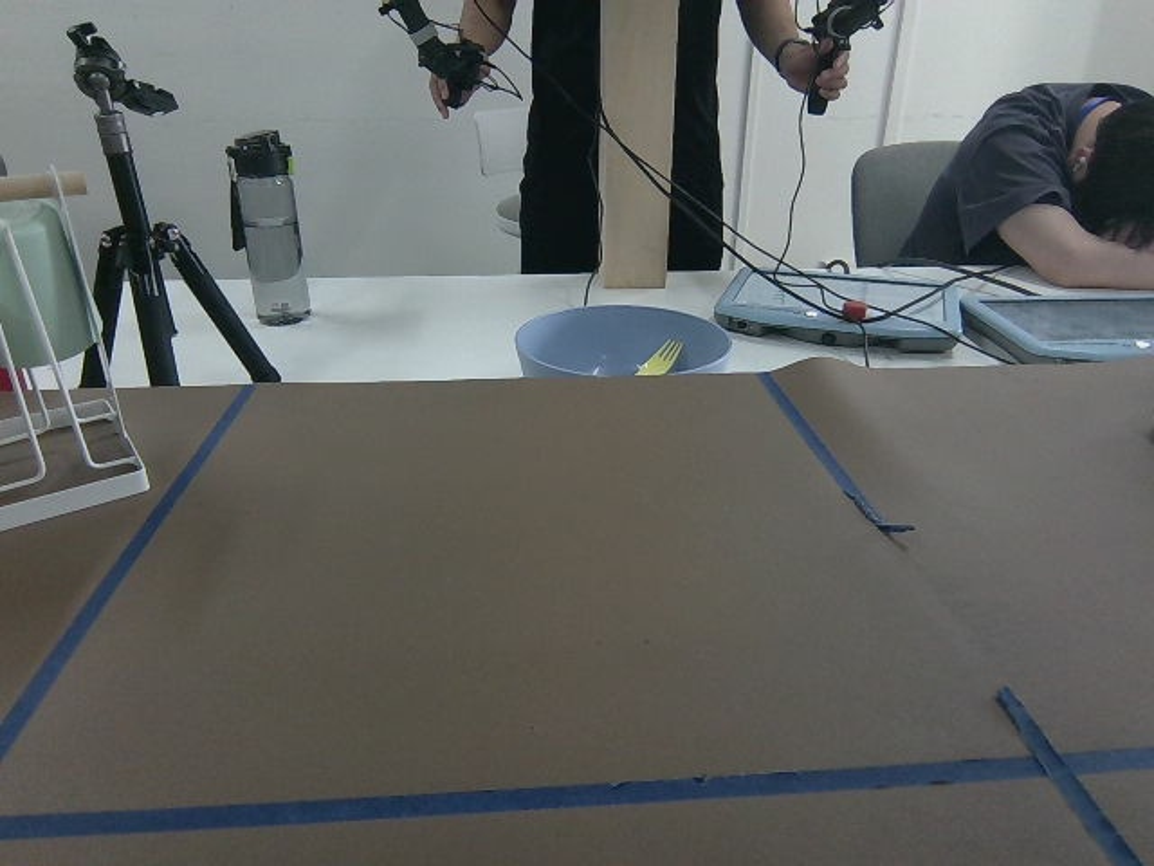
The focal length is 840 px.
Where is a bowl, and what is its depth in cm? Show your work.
Pixel: (610, 338)
Edges: (514, 340), (729, 340)
Apparent span = 729 − 514 = 215 px
Real span ≈ 19.5 cm
Distance from the camera = focal length × real span / apparent span = 840 × 19.5 / 215 = 76.2 cm
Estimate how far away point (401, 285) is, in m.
1.232
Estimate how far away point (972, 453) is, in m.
0.547
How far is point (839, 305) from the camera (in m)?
1.055
